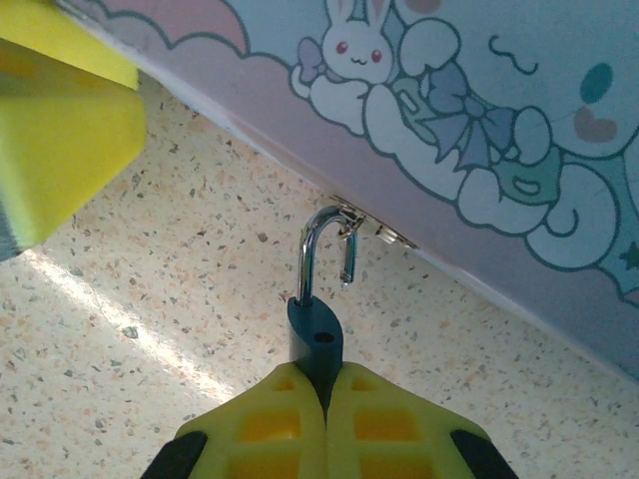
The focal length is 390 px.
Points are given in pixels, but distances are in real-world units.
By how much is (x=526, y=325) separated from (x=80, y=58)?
184 millimetres

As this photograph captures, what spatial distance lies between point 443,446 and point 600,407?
0.157 m

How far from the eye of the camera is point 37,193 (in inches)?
2.99

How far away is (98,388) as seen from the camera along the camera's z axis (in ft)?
0.492

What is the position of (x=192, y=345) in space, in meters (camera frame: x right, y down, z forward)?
(-0.050, 0.040, 0.151)

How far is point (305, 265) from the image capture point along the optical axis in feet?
0.318

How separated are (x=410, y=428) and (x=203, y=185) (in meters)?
0.112

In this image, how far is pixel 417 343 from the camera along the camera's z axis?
159 mm

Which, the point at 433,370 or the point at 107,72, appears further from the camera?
the point at 433,370

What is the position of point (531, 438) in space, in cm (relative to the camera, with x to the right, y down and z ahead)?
(9.1, 8.5, 16.8)

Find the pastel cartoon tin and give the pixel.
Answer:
[479,111]

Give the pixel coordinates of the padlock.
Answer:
(316, 333)

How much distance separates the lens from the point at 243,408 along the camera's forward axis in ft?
0.233

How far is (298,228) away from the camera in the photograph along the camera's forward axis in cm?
15.0

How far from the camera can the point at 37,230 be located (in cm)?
8.0

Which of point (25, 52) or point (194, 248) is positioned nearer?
point (25, 52)

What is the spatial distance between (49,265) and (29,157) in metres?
0.090

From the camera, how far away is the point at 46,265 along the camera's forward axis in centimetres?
14.4

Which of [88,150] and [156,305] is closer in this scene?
[88,150]

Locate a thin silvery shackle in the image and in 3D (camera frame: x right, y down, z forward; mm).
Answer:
(309, 249), at (-3, 2, 98)
